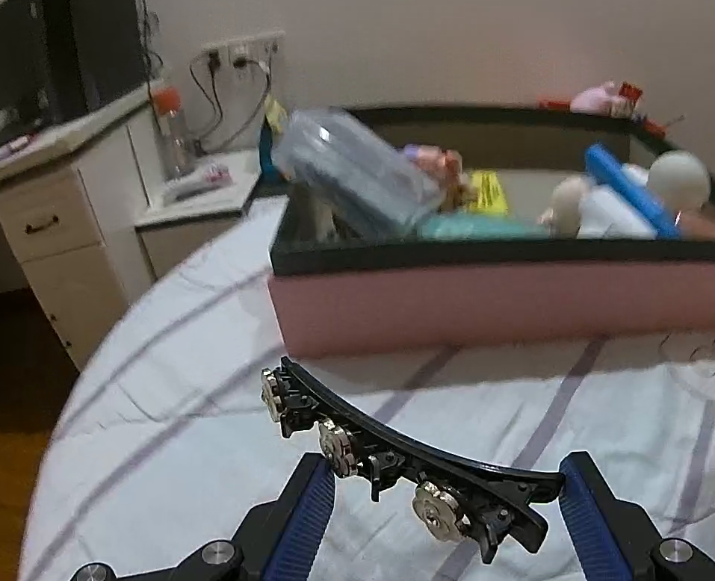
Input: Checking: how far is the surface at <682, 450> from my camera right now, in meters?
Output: 0.147
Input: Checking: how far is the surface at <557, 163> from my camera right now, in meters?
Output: 0.371
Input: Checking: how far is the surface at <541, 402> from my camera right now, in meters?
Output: 0.180
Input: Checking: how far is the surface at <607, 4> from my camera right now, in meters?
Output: 1.010
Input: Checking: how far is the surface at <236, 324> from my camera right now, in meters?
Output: 0.242
